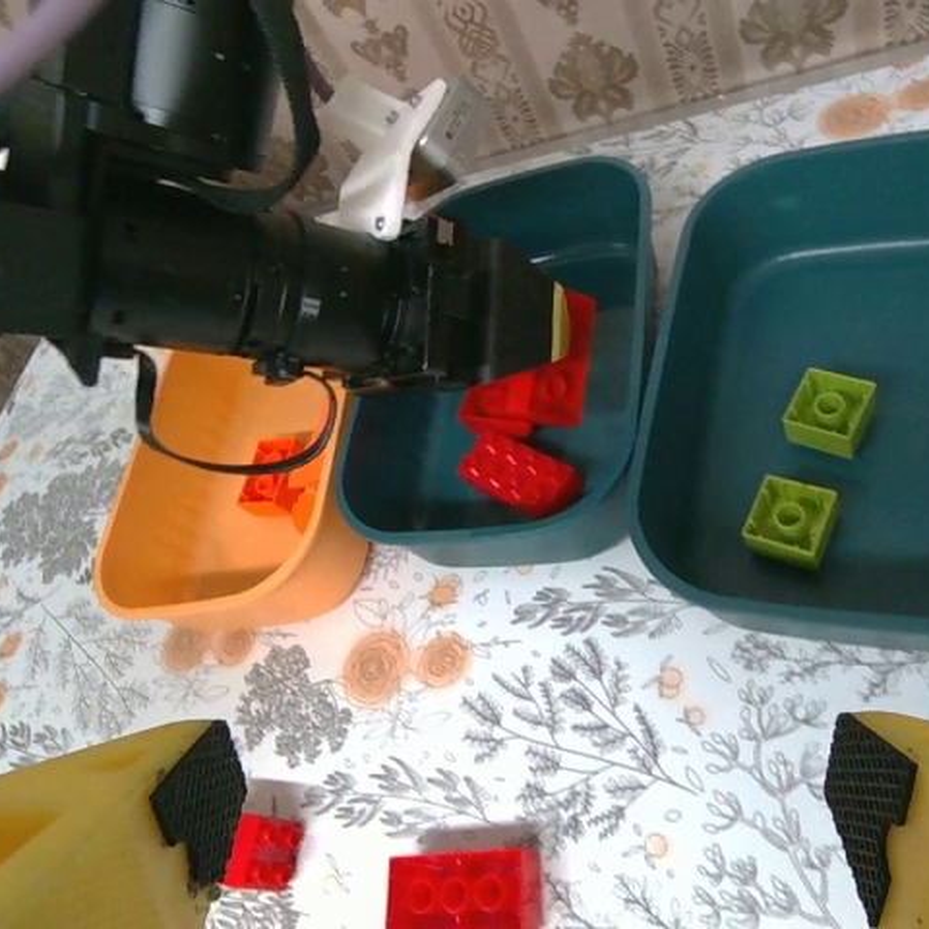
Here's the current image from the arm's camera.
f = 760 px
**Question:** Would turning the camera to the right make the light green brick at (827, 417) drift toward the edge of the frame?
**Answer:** No.

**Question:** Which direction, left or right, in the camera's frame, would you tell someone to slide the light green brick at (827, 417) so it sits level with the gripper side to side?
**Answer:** Left.

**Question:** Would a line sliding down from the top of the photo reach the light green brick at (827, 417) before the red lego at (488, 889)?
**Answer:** Yes.

